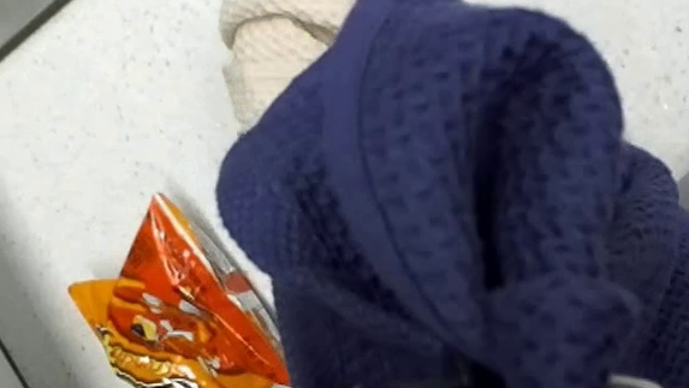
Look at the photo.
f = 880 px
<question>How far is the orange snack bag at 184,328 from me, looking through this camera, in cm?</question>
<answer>44.9 centimeters</answer>
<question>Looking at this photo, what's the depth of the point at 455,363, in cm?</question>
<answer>13.7 centimeters</answer>
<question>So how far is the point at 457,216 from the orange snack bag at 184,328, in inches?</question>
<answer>13.3 inches</answer>
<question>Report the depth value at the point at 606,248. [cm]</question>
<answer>13.7 centimeters</answer>
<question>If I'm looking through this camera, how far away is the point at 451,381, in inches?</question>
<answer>5.2 inches</answer>
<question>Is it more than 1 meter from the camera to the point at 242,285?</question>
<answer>no</answer>
